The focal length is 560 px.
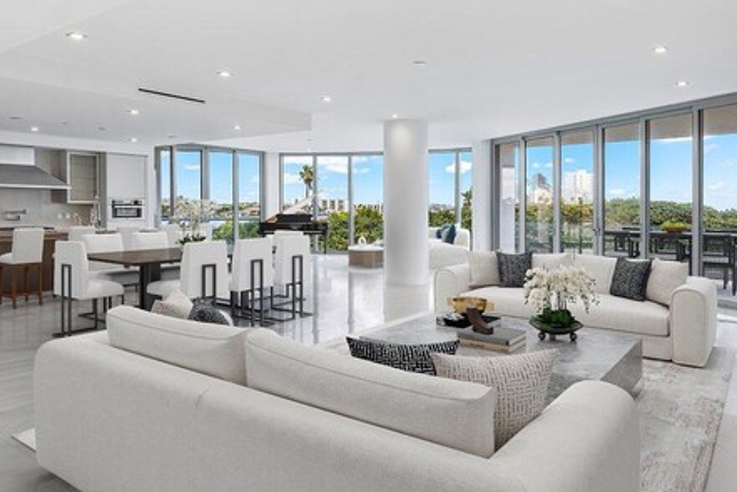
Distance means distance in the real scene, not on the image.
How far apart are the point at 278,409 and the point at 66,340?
1.49m

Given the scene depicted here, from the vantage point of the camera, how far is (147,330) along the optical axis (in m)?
2.53

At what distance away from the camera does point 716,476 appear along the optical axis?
8.79ft

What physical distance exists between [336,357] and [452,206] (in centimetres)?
1135

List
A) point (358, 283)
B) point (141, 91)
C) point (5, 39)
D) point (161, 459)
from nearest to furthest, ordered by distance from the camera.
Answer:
point (161, 459) < point (5, 39) < point (141, 91) < point (358, 283)

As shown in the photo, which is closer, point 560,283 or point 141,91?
point 560,283

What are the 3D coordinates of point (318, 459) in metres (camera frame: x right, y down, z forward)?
(-0.14, 0.60, 1.64)

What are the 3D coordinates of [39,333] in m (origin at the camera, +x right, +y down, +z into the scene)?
(-3.25, 0.85, 5.94)

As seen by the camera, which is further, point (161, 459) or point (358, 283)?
point (358, 283)

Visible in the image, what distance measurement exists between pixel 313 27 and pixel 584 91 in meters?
3.58

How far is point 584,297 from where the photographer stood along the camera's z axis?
12.6 ft

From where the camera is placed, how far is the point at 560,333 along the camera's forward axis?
3817mm

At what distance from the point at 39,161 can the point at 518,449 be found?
10849 millimetres

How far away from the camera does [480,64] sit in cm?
520

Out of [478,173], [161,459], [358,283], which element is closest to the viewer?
[161,459]

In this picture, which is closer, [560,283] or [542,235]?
[560,283]

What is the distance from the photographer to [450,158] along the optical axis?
12875mm

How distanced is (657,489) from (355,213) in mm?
11744

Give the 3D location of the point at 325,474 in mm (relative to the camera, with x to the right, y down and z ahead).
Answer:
(-115, 632, 1624)

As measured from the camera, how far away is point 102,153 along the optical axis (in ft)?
34.9

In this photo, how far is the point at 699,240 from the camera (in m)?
6.96

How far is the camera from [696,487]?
256cm

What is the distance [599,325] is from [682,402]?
1.15 metres
